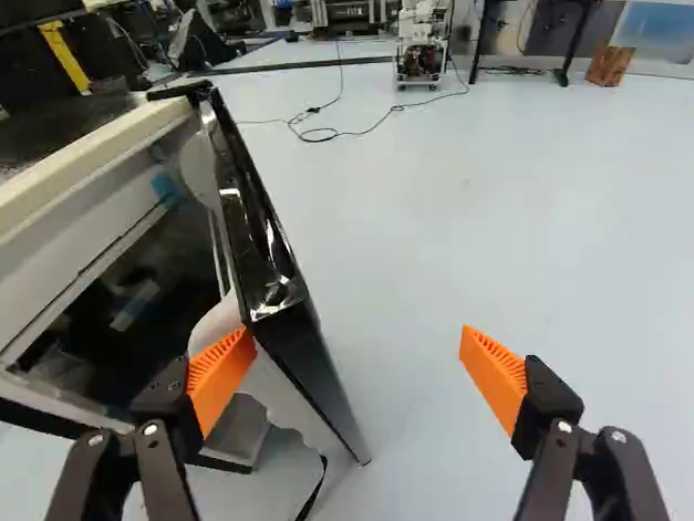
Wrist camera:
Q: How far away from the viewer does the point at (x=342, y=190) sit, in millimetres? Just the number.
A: 1666
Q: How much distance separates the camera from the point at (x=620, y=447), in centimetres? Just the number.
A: 8.5
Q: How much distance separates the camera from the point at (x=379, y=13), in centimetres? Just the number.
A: 484.3
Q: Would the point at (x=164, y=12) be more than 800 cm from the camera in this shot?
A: No
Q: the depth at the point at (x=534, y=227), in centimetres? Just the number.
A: 129.5
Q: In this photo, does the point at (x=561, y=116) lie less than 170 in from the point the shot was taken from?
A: Yes
